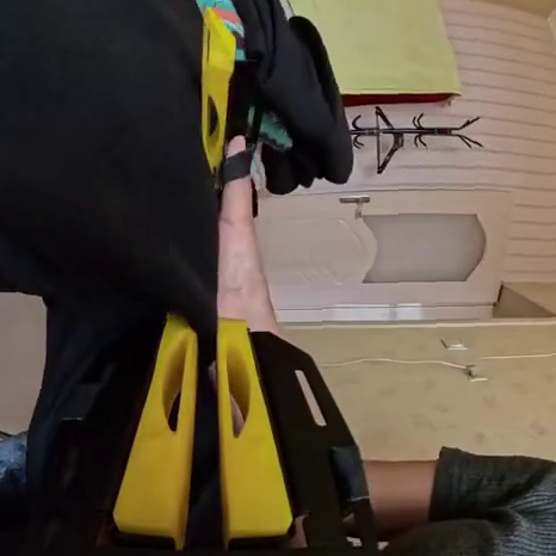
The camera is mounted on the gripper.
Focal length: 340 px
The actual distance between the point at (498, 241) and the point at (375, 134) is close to 1.17 meters.
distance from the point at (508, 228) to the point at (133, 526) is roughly 2.77 meters
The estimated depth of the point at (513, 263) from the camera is 2.28 meters.
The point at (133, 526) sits 0.05 meters from the camera.
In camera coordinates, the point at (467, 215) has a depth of 2.15 meters.
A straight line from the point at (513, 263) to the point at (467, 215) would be 0.59 meters long.
